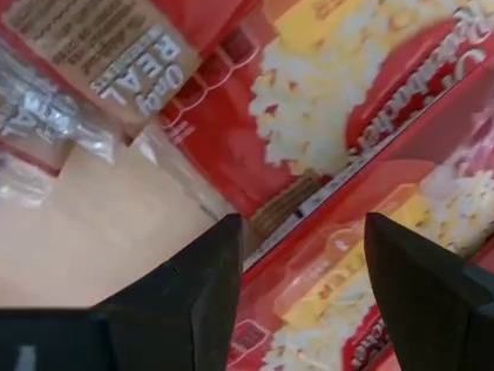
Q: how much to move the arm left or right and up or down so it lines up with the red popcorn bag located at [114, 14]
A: left by 5.0 cm, then up by 5.7 cm
